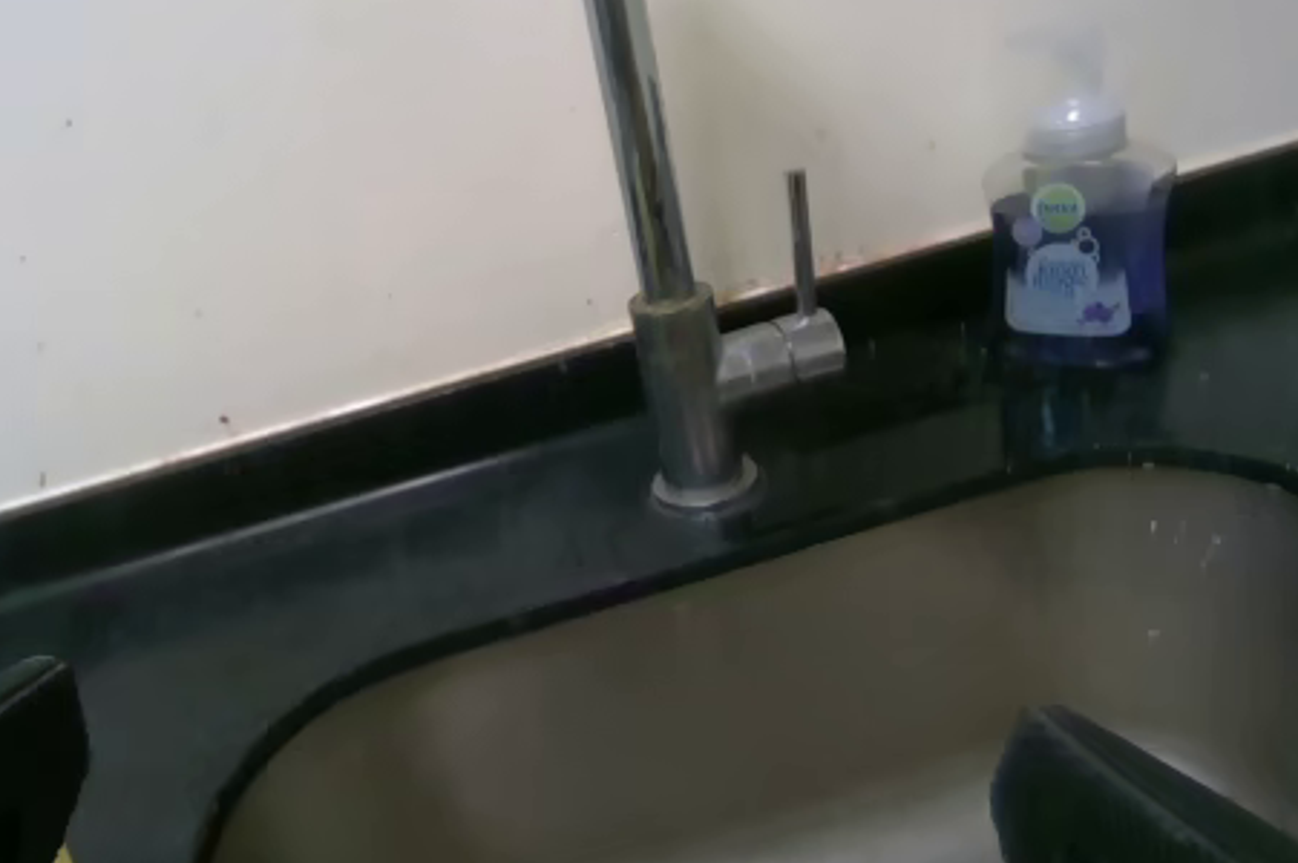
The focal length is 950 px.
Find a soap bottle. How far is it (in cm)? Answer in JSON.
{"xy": [1077, 191], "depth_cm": 46.9}
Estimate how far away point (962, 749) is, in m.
0.426
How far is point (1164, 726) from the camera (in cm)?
40.7
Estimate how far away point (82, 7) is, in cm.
43.2
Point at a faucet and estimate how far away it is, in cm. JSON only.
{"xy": [706, 369], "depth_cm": 42.1}
